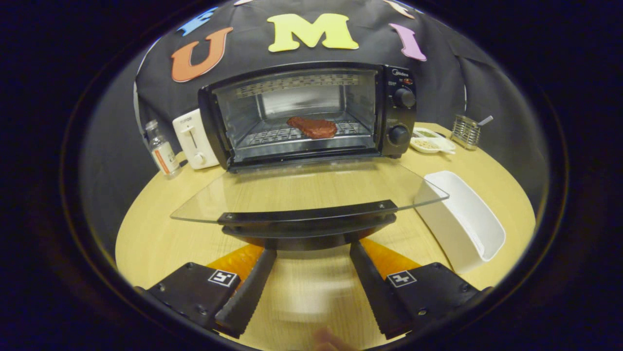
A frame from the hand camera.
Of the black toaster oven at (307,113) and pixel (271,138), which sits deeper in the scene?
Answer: The black toaster oven at (307,113)
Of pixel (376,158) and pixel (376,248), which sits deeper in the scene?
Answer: Pixel (376,158)
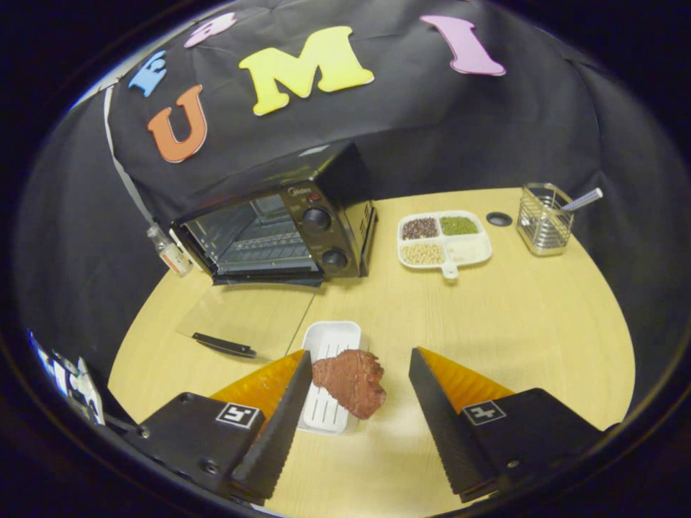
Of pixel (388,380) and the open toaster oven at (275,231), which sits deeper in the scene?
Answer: The open toaster oven at (275,231)
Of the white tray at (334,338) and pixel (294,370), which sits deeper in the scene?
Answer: The white tray at (334,338)
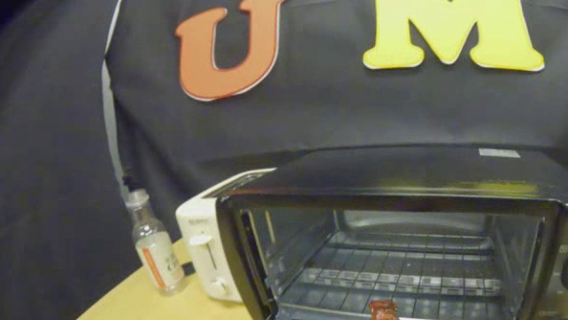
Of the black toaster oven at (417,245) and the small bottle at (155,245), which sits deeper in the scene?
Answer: The small bottle
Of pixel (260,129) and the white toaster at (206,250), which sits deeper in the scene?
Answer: Pixel (260,129)
